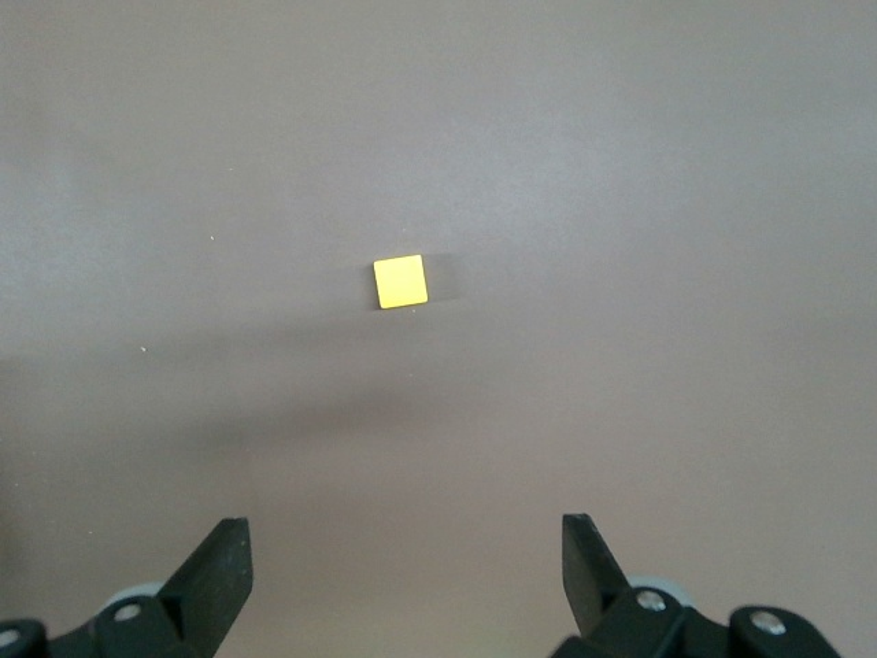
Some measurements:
TCP line-up move for the yellow block at 400,277: 2.8cm left, 7.0cm up.
the yellow block at 400,277 observed depth: 55.7cm.
